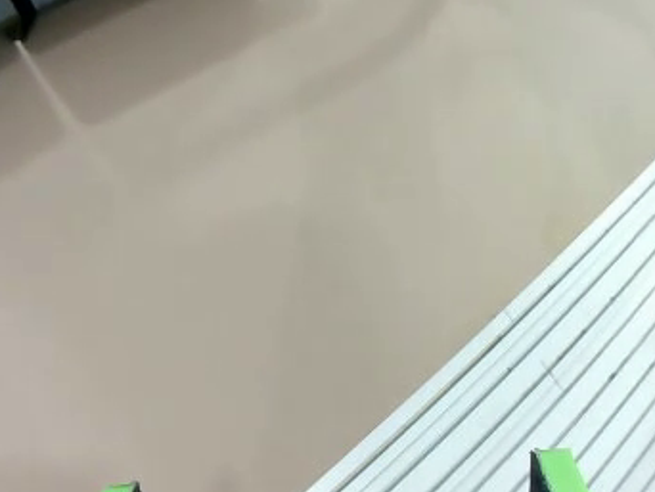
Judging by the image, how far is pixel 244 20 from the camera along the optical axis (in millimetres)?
510

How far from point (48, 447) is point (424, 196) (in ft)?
1.041

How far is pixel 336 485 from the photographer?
0.575 m

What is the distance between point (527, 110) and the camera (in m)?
0.581

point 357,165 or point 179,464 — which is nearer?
point 179,464

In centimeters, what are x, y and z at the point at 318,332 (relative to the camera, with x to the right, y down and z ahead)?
(-0.6, 5.7, 46.0)

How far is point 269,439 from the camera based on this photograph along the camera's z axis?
0.428 metres

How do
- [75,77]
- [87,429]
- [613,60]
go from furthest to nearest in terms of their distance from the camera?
[613,60] → [75,77] → [87,429]

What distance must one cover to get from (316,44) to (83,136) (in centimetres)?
19.3

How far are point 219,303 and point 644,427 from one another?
1.708 feet

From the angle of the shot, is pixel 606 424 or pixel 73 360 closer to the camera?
pixel 73 360

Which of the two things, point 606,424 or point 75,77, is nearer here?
point 75,77

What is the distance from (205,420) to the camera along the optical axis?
418 millimetres

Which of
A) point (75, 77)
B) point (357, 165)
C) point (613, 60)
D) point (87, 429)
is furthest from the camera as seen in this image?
point (613, 60)

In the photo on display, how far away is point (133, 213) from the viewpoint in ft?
1.446

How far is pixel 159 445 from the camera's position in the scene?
404mm

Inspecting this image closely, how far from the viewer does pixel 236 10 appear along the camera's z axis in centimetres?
51.1

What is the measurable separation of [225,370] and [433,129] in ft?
0.822

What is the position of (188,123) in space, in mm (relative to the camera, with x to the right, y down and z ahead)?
(-96, -85, 472)

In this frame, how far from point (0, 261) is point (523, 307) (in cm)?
49.7

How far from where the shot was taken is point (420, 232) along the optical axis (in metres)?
0.508

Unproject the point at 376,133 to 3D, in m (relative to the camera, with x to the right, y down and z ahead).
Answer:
(0.037, -0.086, 0.521)
